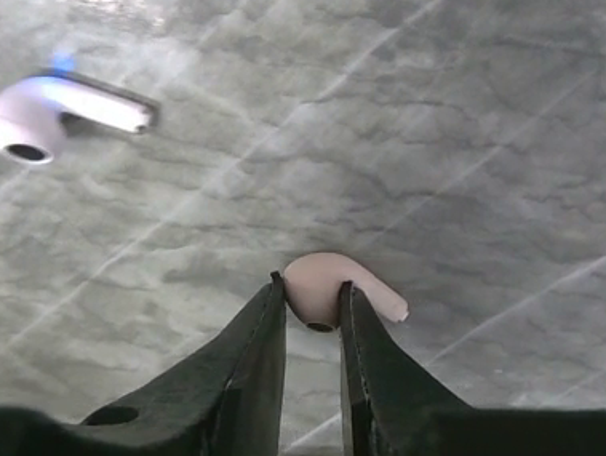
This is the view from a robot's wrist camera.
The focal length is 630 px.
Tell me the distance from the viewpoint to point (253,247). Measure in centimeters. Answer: 15.1
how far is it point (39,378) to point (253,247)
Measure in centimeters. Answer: 7.6
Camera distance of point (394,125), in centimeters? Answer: 13.3
